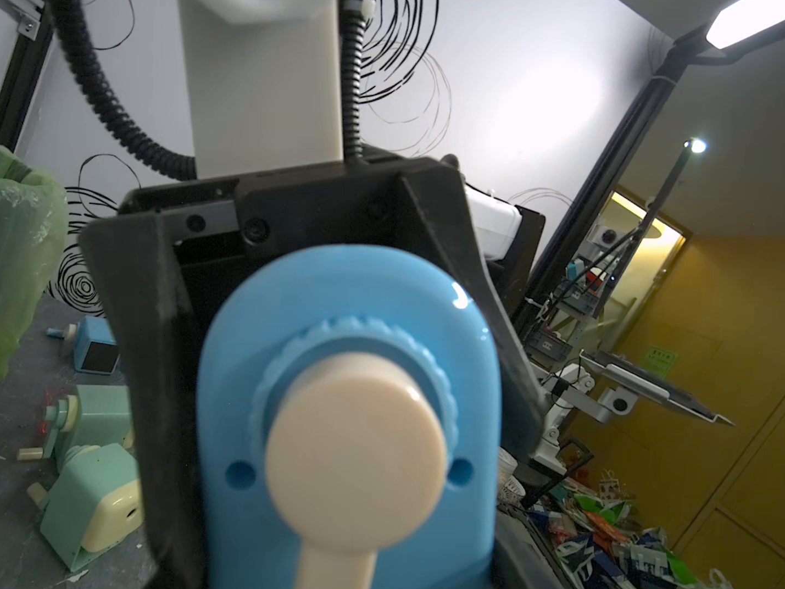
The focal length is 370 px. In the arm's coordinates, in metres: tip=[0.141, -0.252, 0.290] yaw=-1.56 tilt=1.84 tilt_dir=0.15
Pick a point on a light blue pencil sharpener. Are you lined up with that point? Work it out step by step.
Light blue pencil sharpener: at (348, 393)
Going straight down, the gripper lands at: (347, 513)
Error right in the picture ≈ -0.020 m
Error up in the picture ≈ -0.033 m, after correcting for the viewing angle (in raw pixels, the point is above the landing spot)
Picture right, in the arm's axes = (cos(yaw), sin(yaw)) = (cos(-1.56), sin(-1.56)) = (0.011, -1.000)
Picture up, in the arm's axes = (-sin(yaw), cos(yaw)) = (1.000, 0.011)
Move = error right · picture right + error up · picture up = -0.020 · (0.011, -1.000) + (-0.033) · (1.000, 0.011) = (-0.033, 0.020) m
Target = tip + move = (0.141, -0.252) + (-0.033, 0.020) = (0.108, -0.232) m
Length of the move = √((-0.033)² + 0.020²) = 0.039 m
Lined up (within 0.02 m)? 0.039 ≥ 0.02, so no
